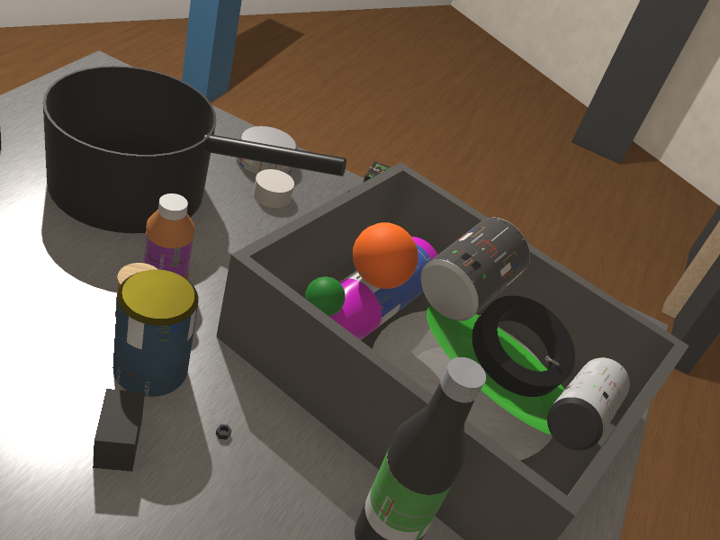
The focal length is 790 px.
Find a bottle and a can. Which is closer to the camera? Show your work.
Bottle: at (170, 236), depth ≈ 85.3 cm
Can: at (154, 331), depth ≈ 72.2 cm
Depths: 72.2 < 85.3
Answer: can
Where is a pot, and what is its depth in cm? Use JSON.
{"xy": [139, 128], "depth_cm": 107.9}
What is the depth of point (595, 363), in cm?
84.2
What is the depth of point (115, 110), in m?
1.05
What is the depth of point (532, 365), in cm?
91.7
